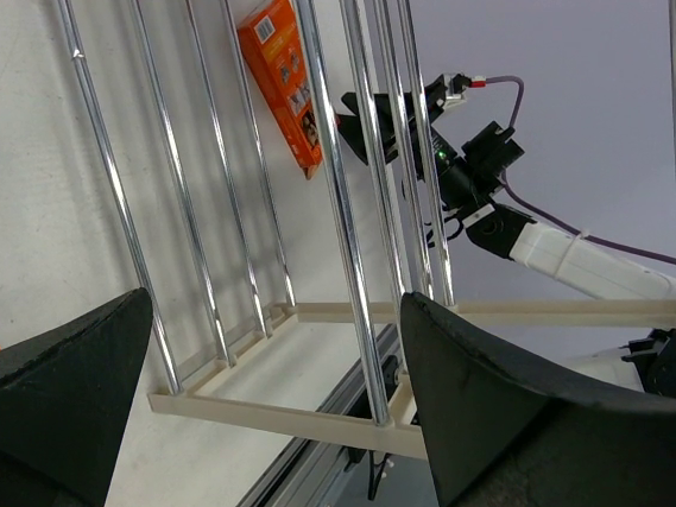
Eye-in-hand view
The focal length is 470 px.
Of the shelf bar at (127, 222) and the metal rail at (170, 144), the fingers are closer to the shelf bar.
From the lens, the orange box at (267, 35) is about 49.0 centimetres away.
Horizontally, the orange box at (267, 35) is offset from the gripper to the left.
